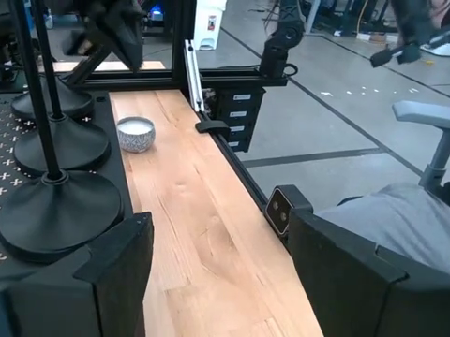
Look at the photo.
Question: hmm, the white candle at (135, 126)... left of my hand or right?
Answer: left

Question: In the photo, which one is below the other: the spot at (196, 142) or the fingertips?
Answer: the fingertips

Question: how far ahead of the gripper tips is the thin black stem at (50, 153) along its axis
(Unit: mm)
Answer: 49 mm

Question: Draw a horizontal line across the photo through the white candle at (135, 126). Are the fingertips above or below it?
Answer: below

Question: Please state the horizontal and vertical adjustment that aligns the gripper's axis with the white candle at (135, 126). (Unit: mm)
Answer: 107 mm to the left / 43 mm down

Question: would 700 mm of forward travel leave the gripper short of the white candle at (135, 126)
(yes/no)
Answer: no

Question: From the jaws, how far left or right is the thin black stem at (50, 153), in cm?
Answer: 8.4 cm to the left

